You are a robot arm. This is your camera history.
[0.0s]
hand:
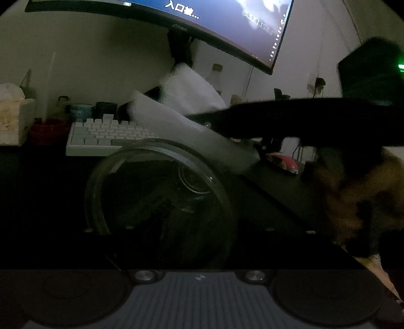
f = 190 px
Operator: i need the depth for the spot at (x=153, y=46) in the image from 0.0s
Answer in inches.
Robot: Around 20.6 inches.
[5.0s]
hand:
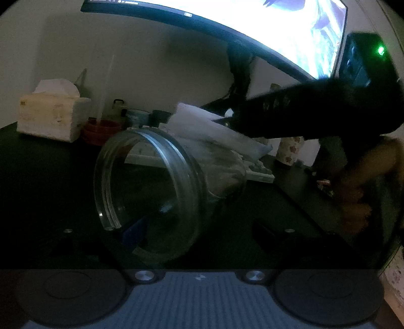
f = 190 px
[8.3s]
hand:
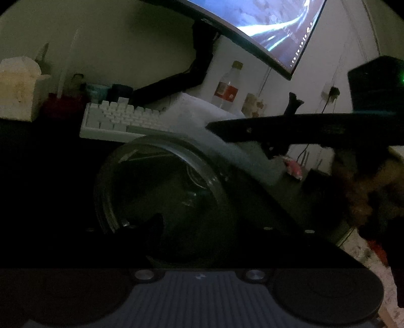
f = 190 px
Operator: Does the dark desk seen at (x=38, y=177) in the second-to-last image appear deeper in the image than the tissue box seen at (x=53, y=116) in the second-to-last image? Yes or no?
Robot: No
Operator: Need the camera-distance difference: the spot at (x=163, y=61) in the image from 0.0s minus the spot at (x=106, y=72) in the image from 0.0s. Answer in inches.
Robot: It's 3.0 inches deeper.
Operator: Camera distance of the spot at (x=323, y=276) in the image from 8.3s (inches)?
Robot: It's roughly 2.1 inches from the lens.
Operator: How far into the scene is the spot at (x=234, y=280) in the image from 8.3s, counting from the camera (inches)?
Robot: Its depth is about 2.3 inches.
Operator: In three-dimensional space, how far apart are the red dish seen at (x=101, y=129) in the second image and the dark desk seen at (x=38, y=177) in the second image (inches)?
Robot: They're about 7.5 inches apart.
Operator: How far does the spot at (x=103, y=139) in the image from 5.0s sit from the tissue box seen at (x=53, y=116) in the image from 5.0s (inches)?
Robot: They're about 4.8 inches apart.
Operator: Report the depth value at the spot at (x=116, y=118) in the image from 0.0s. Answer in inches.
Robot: About 18.1 inches from the camera.
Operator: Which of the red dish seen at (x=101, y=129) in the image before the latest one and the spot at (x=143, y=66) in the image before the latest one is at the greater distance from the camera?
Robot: The spot at (x=143, y=66) in the image before the latest one is further away.
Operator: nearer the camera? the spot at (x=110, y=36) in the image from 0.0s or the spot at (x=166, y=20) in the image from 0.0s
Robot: The nearer one is the spot at (x=166, y=20) in the image from 0.0s.
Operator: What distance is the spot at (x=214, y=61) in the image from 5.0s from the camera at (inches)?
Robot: 22.7 inches, roughly.
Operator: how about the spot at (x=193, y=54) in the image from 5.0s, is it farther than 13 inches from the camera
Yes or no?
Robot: Yes
